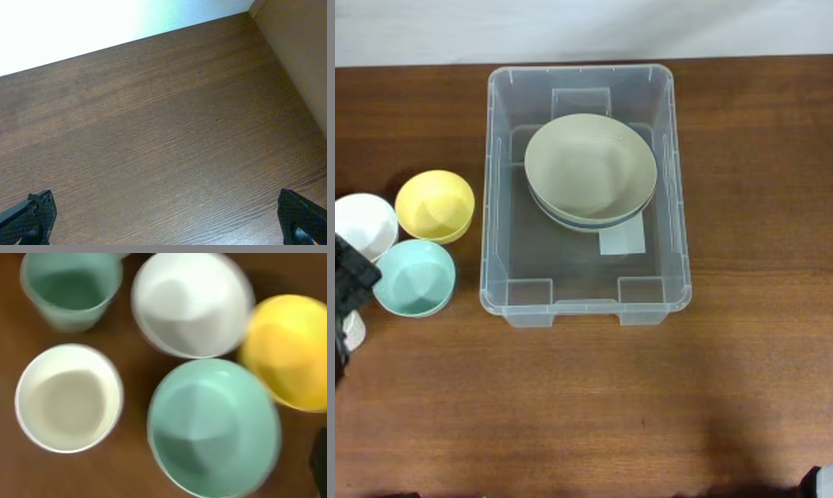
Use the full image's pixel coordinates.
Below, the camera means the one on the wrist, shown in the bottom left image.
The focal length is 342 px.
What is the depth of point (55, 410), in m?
0.318
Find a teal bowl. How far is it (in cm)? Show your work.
Position in the image: (214, 427)
Edges: (148, 430), (280, 430)
Size in pixels = 280 - 148 = 132 px
Physical size ≈ 12.0 cm
Depth = focal length * physical size / size in pixels = 342 * 12.0 / 132 = 31.1 cm
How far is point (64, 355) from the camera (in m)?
0.278
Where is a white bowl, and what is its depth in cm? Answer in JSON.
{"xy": [192, 299], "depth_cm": 38.4}
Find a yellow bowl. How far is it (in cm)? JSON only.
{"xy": [300, 350], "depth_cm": 39.0}
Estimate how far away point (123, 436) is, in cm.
32.5
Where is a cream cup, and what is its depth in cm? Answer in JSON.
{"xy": [69, 397], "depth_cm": 32.4}
